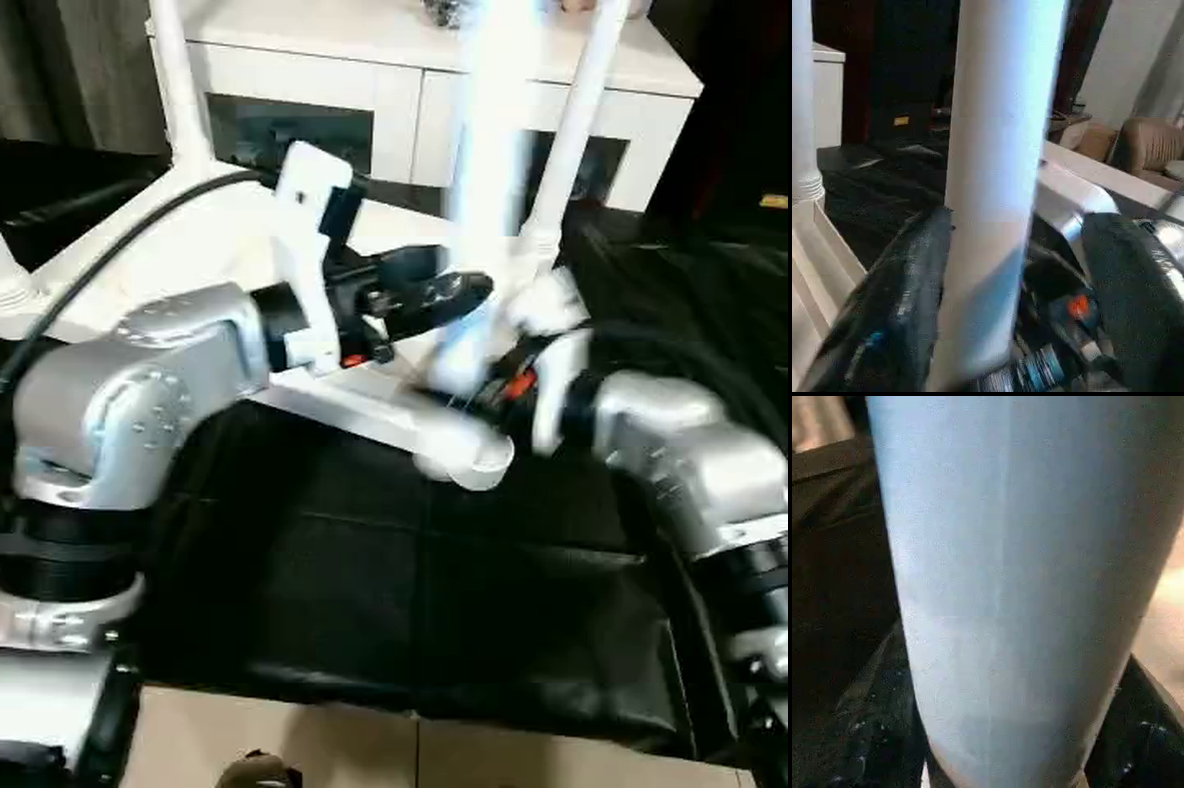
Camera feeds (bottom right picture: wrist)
> how much behind the surface at (979, 593) is the surface at (824, 715)
Report lengths in millimeters. No need to be exact. Use a full sentence.
The extra depth of the surface at (824, 715) over the surface at (979, 593) is 168 mm.
> Give me the direct distance from the surface at (839, 721) to the leg @ (1022, 560). Report lengths in millimeters. No need to be exact. Use a full sentence.
Taking depth into account, the surface at (839, 721) and the leg @ (1022, 560) are 46 mm apart.
> Is the camera closer to the leg @ (1022, 560) than to the surface at (1122, 770)? Yes or no?
yes
> If you stretched a string from the surface at (979, 593) straight to the surface at (1122, 770), how long would it be? Report lengths in millimeters. No need to be exact. Use a full sentence.
The surface at (979, 593) and the surface at (1122, 770) sit about 50 mm from each other.
> What's the z-distance of the surface at (957, 731) from the camera? Report lengths in millimeters. No need to be exact. Use a full sentence.
In camera coordinates, the surface at (957, 731) has a depth of 63 mm.
